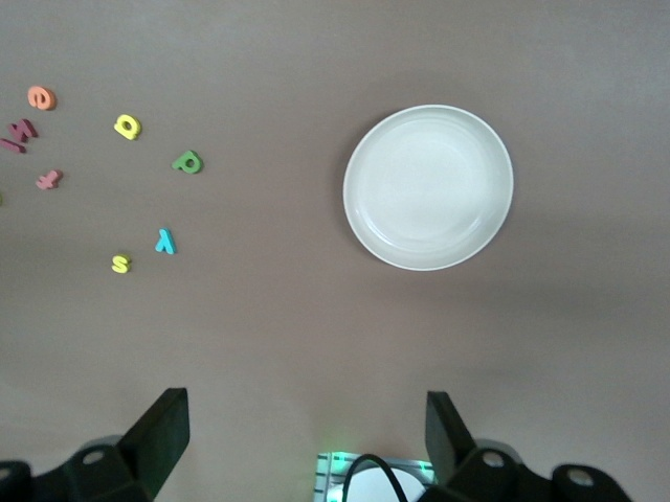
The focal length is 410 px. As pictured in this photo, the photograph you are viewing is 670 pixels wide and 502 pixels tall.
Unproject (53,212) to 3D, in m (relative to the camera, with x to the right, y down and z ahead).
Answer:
(-0.375, -0.053, 0.530)

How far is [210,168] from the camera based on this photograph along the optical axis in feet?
1.65

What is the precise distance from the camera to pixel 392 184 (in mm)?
496

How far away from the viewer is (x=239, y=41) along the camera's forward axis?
0.45m

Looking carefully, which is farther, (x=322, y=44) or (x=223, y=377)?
(x=223, y=377)

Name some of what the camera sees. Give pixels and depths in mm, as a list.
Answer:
- empty beige plate (427, 186): 496 mm

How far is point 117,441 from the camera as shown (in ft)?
0.37

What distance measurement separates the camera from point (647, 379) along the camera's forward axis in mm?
582

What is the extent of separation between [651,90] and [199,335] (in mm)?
646

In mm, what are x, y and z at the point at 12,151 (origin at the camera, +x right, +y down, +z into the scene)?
(-408, -127, 503)

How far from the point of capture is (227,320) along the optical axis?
1.896 feet

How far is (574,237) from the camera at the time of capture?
513mm

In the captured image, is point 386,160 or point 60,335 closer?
point 386,160

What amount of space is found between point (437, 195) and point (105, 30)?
42.6cm

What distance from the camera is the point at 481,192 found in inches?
19.38

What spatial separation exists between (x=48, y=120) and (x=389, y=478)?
27.11 inches

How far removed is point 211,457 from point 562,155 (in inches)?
27.24
